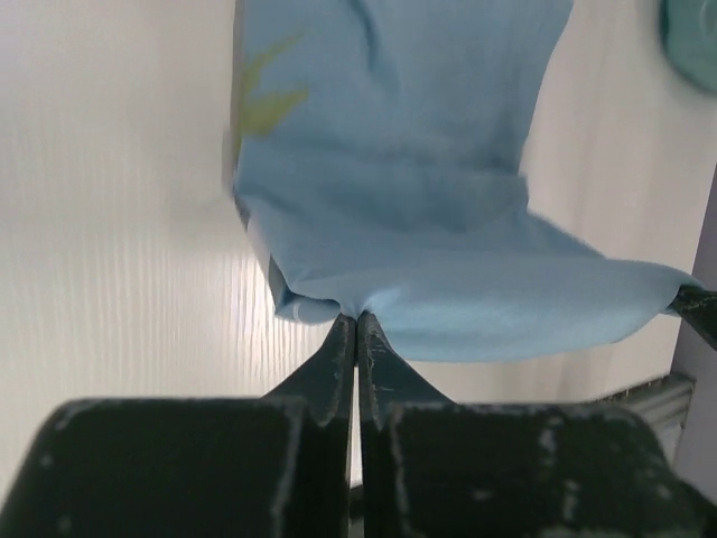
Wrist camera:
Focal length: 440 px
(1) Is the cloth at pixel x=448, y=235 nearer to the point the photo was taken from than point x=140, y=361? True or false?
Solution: false
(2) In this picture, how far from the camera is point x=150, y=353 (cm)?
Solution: Close to 24 centimetres.
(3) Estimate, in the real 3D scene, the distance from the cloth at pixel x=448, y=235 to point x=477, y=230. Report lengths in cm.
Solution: I'd say 3 centimetres.
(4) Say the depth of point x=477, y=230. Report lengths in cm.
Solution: Estimated at 32 centimetres.
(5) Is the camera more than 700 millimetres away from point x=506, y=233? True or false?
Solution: false
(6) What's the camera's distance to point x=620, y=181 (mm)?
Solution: Looks like 450 millimetres.
